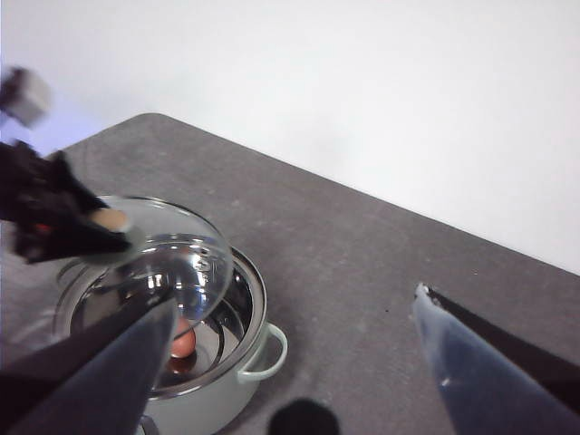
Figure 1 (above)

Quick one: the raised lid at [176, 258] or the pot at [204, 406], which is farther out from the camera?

raised lid

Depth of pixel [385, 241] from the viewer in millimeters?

801

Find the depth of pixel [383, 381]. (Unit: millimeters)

573

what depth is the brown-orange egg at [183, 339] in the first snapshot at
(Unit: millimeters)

524

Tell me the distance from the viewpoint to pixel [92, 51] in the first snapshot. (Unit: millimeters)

1079

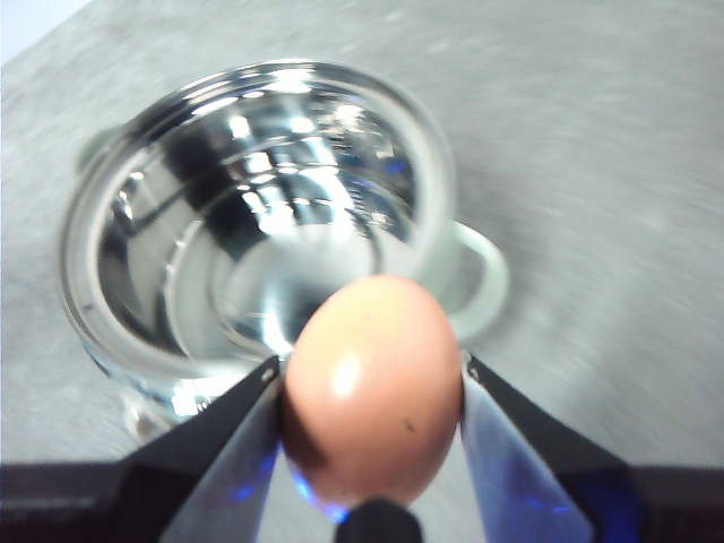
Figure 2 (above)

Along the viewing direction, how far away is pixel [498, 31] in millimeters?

556

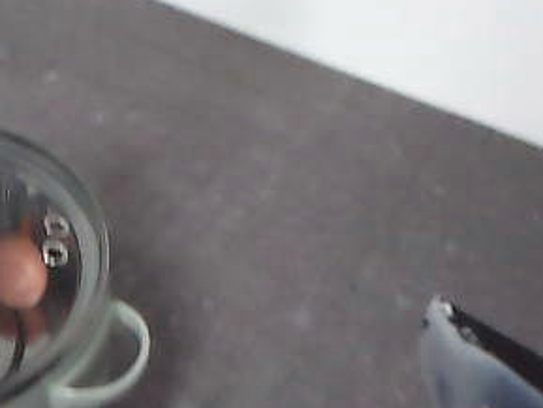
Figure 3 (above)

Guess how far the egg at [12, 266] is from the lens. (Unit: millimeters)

546

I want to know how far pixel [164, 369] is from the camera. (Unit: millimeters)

618

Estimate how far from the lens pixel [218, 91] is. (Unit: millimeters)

865

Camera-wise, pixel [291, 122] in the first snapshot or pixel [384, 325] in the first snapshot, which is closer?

pixel [384, 325] in the first snapshot

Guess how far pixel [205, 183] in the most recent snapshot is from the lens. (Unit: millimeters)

763

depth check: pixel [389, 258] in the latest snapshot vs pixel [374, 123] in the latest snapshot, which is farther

pixel [374, 123] in the latest snapshot

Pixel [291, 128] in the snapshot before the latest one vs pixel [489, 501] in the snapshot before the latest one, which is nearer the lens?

pixel [489, 501] in the snapshot before the latest one

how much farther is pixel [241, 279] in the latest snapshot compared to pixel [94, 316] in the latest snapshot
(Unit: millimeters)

216

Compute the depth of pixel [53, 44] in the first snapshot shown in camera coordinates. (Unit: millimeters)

1135

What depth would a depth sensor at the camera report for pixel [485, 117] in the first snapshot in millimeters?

705

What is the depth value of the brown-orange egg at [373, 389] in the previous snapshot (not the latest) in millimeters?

103

